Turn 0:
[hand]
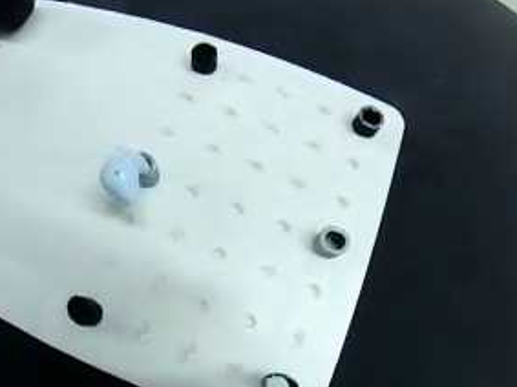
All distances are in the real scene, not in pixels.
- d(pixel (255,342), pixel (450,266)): 10 cm
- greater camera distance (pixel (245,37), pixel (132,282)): pixel (245,37)
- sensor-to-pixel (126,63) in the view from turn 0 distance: 18 cm
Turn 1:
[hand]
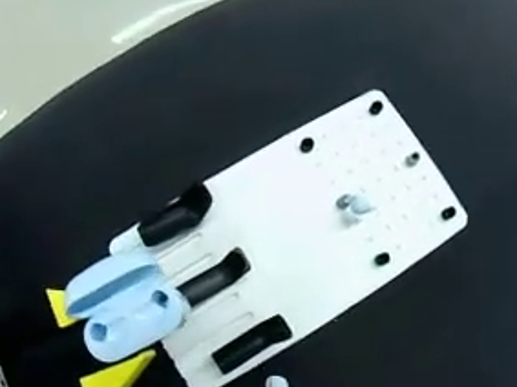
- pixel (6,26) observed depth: 43 cm
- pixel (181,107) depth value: 37 cm
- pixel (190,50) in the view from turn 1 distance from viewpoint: 39 cm
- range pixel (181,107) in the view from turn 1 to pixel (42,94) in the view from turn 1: 17 cm
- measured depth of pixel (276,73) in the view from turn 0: 18 cm
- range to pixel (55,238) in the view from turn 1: 33 cm
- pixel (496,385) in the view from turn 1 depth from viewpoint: 28 cm
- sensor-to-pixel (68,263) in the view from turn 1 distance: 32 cm
